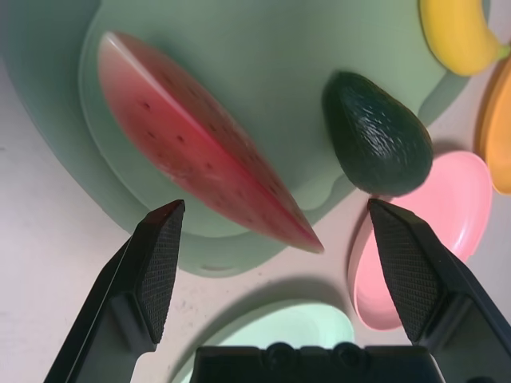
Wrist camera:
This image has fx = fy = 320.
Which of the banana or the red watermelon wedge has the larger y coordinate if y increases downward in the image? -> The red watermelon wedge.
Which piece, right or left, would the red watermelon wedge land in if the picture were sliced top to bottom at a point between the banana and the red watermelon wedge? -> Left.
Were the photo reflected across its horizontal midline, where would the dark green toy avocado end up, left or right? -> Right.
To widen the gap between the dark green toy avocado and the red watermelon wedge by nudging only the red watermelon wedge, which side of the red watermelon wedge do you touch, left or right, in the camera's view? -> Right.
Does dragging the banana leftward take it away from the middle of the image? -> No.
